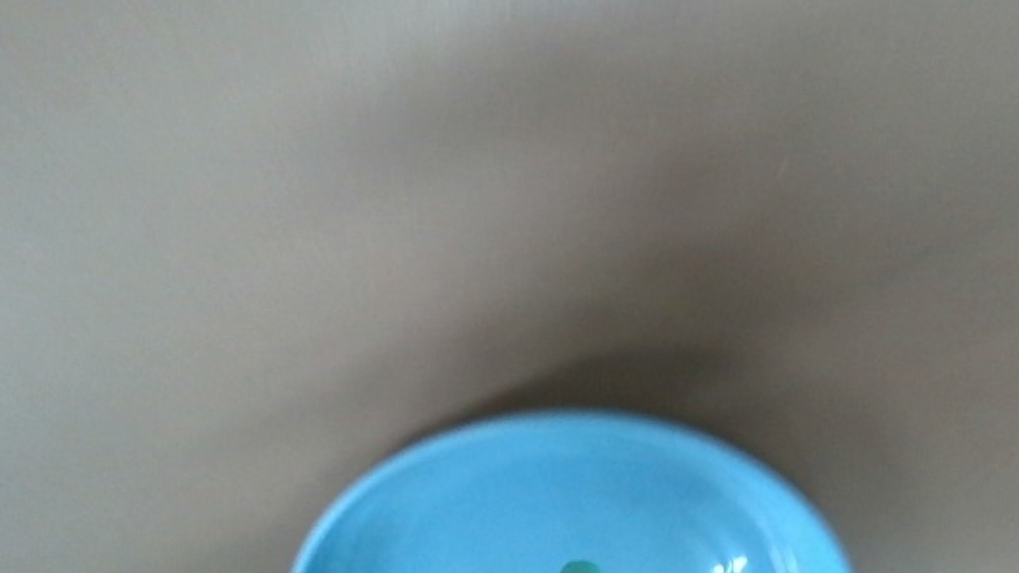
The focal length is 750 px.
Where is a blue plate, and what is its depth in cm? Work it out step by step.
Pixel: (738, 570)
Edges: (295, 562), (845, 559)
Apparent size = √((845 − 295)² + (562 − 559)²) = 550 px
Physical size ≈ 17.7 cm
Distance = focal length × physical size / apparent size = 750 × 17.7 / 550 = 24.1 cm
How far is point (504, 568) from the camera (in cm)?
26.5
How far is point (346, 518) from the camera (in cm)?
23.9
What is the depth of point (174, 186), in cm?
21.7
